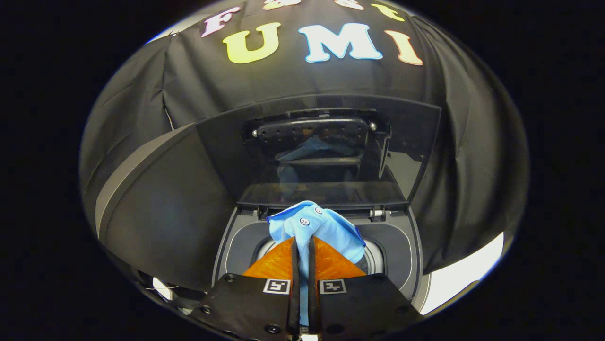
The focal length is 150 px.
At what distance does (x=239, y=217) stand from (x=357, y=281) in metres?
0.31

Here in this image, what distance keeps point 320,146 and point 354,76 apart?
604mm

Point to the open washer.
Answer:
[406,250]

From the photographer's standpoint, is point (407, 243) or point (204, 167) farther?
point (204, 167)

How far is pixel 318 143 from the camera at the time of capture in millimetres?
197

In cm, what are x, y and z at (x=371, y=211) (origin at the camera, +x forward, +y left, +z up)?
(26.0, -11.8, -7.3)

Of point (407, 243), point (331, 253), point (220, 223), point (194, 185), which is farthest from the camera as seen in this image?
point (220, 223)

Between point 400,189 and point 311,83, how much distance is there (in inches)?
25.02

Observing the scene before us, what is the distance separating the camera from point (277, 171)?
24.6cm

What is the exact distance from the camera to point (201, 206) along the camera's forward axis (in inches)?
9.27

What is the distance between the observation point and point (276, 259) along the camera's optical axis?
95 millimetres

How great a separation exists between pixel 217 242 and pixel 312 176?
25.0 cm

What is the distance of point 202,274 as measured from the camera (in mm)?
186

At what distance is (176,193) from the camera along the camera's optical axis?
0.19 m

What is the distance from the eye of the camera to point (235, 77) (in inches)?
22.36

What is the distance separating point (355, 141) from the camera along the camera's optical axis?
18.7cm

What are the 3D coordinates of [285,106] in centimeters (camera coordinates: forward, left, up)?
(17.2, 2.7, 10.0)

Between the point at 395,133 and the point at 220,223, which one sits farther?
the point at 220,223
